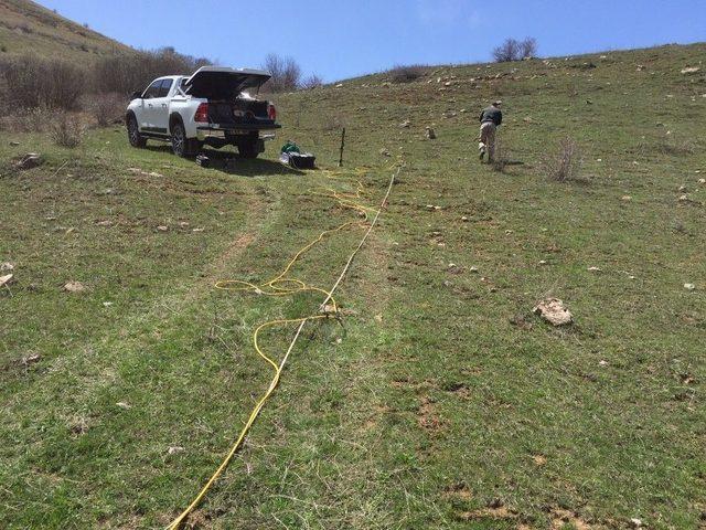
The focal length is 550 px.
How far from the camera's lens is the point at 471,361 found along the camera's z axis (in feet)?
13.9

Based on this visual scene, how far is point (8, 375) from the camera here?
3.46 meters

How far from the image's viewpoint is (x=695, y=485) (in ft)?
9.92

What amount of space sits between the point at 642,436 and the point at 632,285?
303 centimetres

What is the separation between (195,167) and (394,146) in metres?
7.49

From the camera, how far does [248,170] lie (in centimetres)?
1116

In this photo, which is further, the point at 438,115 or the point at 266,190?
the point at 438,115

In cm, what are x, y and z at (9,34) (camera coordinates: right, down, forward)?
(-2640, -1767, 4200)

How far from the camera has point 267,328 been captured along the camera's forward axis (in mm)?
4461

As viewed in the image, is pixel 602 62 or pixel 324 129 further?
pixel 602 62

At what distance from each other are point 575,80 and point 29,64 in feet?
74.8

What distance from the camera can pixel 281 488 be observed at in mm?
2807

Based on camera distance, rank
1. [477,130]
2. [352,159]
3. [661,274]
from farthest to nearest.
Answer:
[477,130] > [352,159] > [661,274]

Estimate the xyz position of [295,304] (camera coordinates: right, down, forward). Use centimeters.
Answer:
(-53, 36, 497)

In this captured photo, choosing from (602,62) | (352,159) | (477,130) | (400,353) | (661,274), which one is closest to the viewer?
(400,353)

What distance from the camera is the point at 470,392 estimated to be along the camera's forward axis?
381 cm

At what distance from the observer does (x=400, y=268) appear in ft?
20.5

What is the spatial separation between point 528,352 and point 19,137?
12615 mm

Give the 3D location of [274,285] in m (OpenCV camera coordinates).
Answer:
(-0.78, 0.20, 5.40)

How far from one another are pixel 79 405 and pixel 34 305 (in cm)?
160

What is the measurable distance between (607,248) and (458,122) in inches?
522

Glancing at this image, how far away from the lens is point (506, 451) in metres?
3.22

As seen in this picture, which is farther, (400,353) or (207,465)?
(400,353)
